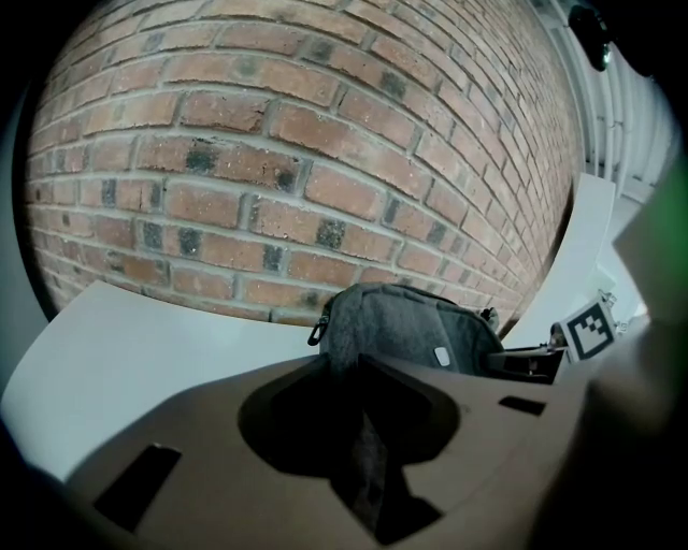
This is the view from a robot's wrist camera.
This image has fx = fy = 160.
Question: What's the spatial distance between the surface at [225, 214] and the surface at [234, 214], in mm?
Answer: about 13 mm

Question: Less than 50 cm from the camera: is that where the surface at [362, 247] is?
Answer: yes

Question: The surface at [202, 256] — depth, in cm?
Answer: about 18.7 cm

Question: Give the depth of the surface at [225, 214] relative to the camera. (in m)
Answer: about 0.173 m

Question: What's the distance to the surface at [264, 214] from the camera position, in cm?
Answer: about 18.9 cm

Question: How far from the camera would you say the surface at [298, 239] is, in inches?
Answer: about 8.5 in

